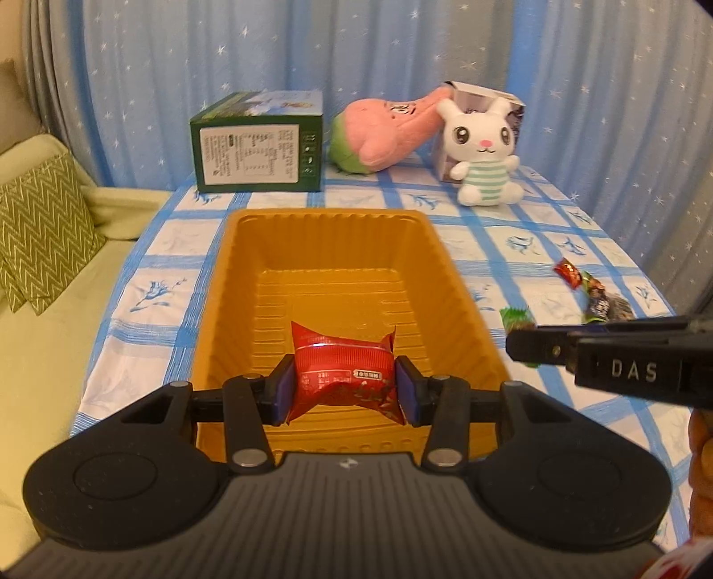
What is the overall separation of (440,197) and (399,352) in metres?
0.33

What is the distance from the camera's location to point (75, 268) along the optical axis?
2.581ft

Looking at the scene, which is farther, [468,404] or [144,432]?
[468,404]

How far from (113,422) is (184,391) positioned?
0.089 ft

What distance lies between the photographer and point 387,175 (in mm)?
586

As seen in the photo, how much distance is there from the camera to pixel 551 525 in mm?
36

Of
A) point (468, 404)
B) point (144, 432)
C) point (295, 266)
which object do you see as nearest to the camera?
point (144, 432)

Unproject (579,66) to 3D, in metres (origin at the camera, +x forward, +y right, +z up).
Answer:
(0.529, 0.563, 0.524)

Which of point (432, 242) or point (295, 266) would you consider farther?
point (295, 266)

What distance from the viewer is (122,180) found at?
99.0 centimetres

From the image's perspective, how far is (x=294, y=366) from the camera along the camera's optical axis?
137 millimetres

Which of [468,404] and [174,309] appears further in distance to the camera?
[174,309]

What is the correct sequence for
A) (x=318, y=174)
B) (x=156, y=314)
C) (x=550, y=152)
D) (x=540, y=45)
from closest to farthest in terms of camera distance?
(x=156, y=314), (x=318, y=174), (x=540, y=45), (x=550, y=152)

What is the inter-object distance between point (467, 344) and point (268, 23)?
2.654 ft

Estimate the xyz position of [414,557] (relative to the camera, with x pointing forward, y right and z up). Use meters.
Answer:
(0.036, 0.010, -0.041)

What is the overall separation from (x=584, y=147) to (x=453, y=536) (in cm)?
95.6

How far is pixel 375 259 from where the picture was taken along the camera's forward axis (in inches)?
14.79

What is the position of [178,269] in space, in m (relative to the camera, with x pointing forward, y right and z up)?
(0.355, -0.198, 0.015)

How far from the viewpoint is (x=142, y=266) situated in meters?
0.35

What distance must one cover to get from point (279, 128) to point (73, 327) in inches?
29.38

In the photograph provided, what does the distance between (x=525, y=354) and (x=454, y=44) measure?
0.70m

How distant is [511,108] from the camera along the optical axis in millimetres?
478

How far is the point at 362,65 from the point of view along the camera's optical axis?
67.9cm
